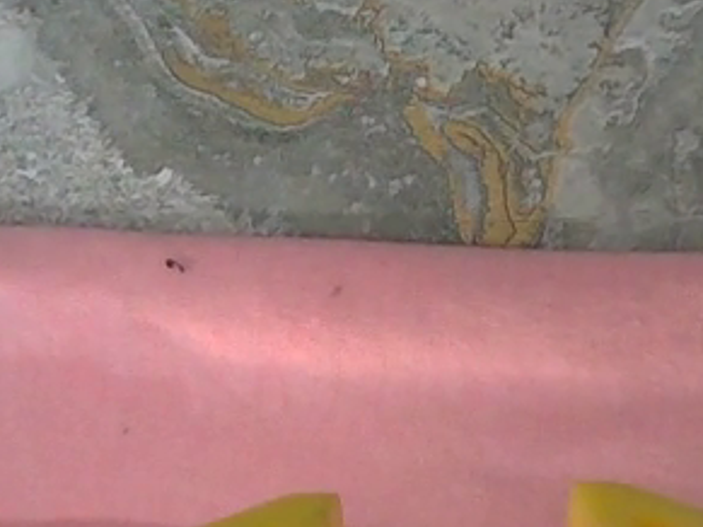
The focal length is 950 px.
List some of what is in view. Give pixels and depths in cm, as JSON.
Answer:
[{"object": "pink cloth", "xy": [443, 371], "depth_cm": 14.6}]

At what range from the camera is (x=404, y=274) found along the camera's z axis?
0.485 ft

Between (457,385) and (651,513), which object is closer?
(651,513)

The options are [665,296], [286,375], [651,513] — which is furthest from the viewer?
[286,375]

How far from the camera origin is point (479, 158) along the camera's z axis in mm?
144

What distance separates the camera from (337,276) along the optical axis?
151 mm

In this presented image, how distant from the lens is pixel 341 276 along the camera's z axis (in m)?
0.15

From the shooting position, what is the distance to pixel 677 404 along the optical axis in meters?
0.13

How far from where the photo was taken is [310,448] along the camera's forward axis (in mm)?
155

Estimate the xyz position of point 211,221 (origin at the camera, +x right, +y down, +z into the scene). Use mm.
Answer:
(-23, -7, 162)

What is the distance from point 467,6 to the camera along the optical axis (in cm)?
14.3

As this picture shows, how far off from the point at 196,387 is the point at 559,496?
0.199ft

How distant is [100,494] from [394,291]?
0.06 m

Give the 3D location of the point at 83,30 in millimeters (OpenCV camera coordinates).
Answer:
(-47, -41, 168)

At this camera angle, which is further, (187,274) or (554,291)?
(187,274)

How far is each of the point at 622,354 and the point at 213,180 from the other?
72 mm

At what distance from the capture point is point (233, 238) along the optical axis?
15.9 cm

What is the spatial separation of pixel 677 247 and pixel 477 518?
50 mm
